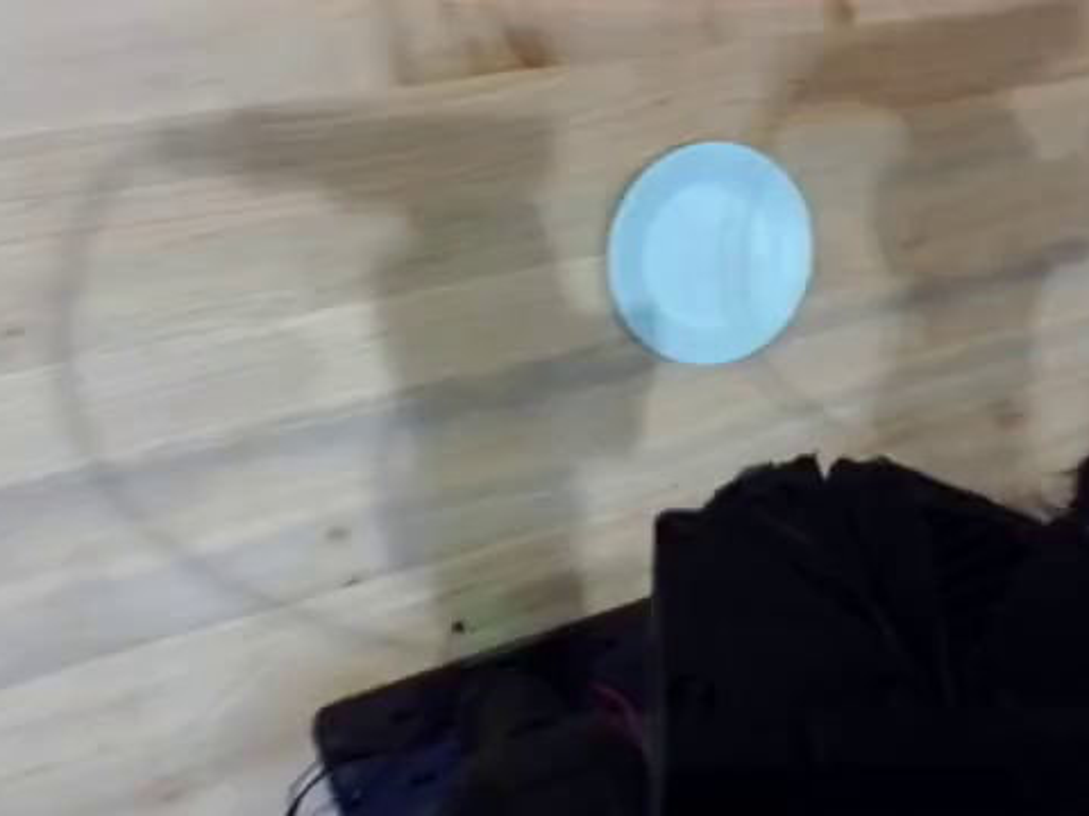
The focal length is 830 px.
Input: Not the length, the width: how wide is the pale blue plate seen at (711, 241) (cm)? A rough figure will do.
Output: About 11 centimeters
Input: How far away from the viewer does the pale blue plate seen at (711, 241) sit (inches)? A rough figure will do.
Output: About 17 inches
